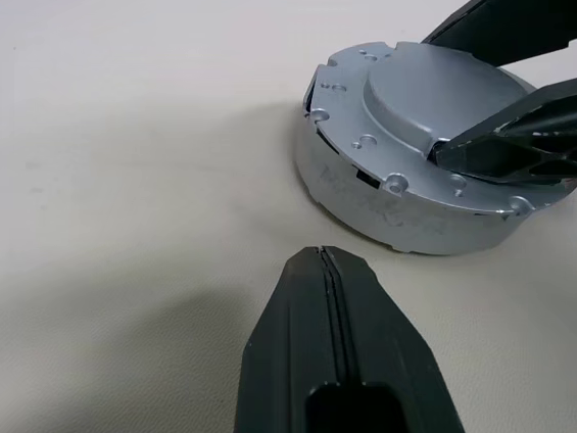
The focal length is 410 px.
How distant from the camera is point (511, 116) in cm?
10.1

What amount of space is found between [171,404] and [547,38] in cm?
15.8

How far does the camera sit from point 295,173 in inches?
5.71

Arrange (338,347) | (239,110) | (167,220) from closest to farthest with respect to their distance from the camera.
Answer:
(338,347)
(167,220)
(239,110)

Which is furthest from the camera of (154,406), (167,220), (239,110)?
(239,110)

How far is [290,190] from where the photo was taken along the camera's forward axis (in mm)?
139

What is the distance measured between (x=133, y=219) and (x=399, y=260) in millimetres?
82

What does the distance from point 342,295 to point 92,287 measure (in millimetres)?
69

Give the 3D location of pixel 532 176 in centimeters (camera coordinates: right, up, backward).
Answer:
(6.4, 1.1, -10.5)

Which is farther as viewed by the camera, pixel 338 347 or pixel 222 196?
pixel 222 196

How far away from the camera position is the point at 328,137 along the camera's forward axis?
11.4 cm

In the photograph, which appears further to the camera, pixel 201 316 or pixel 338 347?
pixel 201 316

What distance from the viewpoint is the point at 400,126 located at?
0.12 meters

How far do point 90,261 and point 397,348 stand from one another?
0.08 metres

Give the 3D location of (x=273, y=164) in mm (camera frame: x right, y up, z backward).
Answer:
(-6, 18, -146)

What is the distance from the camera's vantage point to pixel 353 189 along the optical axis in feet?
0.37

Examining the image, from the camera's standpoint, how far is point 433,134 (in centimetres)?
11.4

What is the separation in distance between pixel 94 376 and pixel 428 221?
3.63 inches

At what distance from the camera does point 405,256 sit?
0.12m

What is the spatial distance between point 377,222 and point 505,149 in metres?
0.04

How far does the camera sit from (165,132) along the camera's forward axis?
147 mm

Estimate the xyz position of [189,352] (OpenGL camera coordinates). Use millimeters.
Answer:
(-24, -33, -96)

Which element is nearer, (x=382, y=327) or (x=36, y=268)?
(x=382, y=327)
